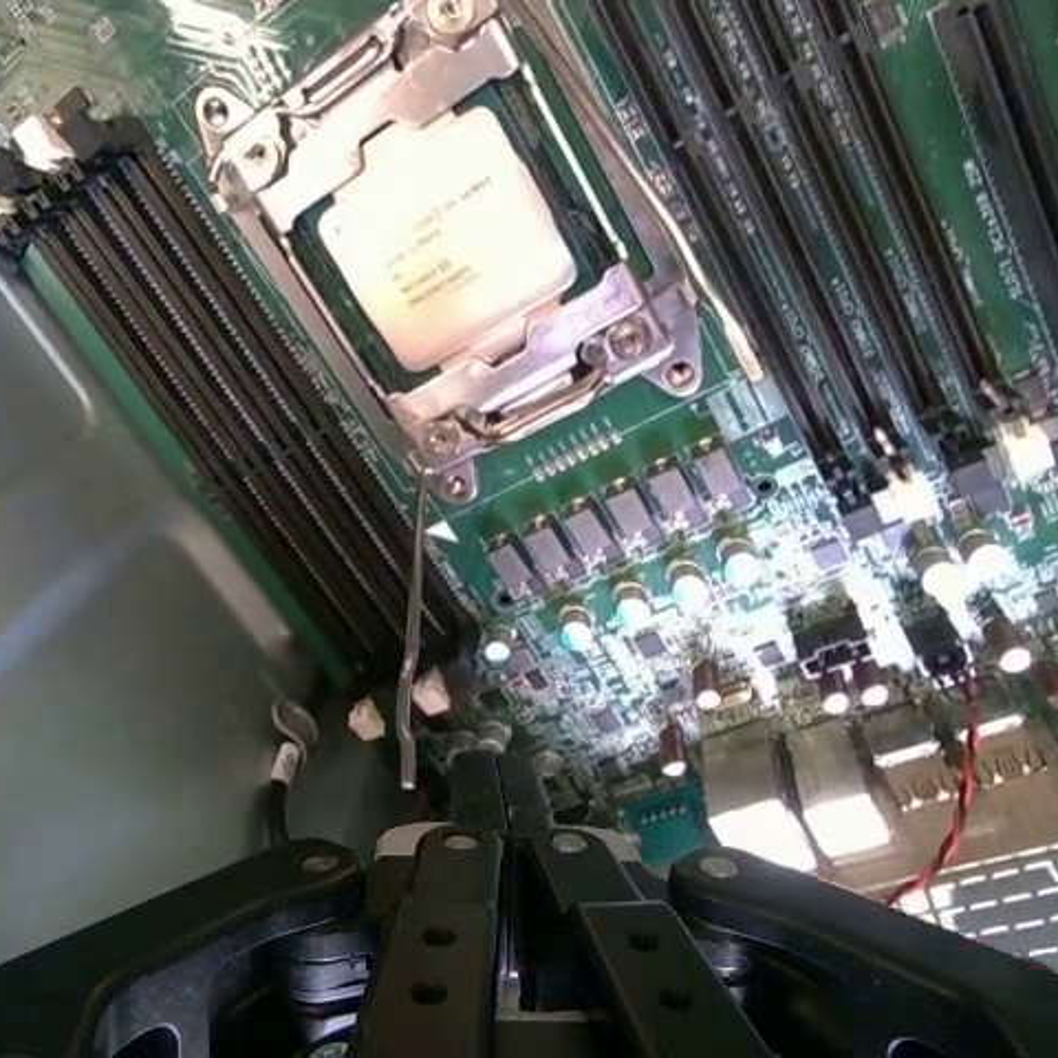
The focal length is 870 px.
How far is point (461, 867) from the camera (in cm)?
10.3
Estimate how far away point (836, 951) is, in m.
0.087
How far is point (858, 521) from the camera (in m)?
0.173
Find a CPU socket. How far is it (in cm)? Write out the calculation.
Location: (422, 197)
Opposite edges: (335, 53), (570, 413)
Size in pixels = √((570 − 335)² + (413 − 53)²) = 430 px
Physical size ≈ 8.4 cm
Depth = focal length × physical size / size in pixels = 870 × 8.4 / 430 = 17.0 cm
